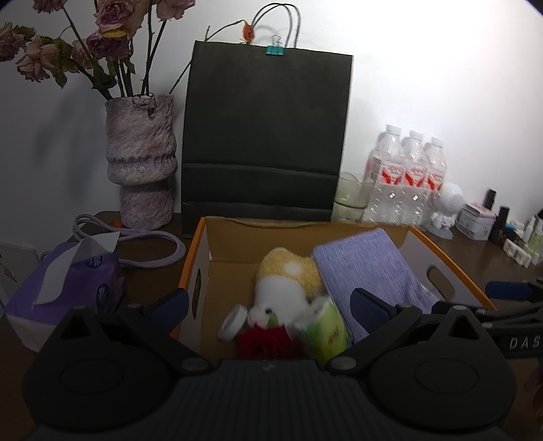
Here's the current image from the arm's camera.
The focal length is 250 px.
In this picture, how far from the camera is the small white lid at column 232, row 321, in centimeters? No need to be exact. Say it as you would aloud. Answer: Twenty-two centimetres
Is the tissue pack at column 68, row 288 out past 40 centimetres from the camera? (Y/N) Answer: N
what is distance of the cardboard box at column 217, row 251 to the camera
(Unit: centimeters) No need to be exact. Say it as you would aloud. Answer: Thirty-six centimetres
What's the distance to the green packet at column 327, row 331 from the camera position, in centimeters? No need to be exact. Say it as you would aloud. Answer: Twenty-one centimetres
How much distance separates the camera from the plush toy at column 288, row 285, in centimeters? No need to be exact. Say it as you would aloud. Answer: Twenty-six centimetres
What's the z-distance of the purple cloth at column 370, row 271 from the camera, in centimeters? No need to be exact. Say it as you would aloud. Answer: Twenty-six centimetres
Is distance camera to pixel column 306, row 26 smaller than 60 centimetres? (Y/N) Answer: Y
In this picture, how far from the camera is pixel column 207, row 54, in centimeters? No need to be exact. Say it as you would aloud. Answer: Thirty-one centimetres
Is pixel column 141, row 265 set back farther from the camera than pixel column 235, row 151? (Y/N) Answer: N
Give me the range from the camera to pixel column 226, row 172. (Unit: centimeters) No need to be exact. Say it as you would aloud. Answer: Thirty-nine centimetres
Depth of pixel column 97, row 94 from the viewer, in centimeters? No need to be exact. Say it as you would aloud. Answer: Forty centimetres
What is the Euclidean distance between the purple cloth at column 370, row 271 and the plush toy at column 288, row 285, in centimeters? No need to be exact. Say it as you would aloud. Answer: Nine centimetres
